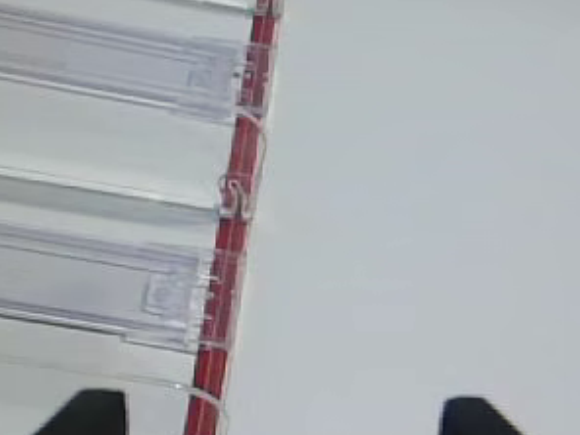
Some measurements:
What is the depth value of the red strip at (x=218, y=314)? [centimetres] 33.2 centimetres
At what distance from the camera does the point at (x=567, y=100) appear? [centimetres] 43.1 centimetres
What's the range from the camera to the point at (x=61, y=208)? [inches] 13.8 inches
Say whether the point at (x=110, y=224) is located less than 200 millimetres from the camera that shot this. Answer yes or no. No
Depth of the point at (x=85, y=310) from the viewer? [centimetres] 32.5 centimetres
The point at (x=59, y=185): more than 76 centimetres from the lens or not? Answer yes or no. No
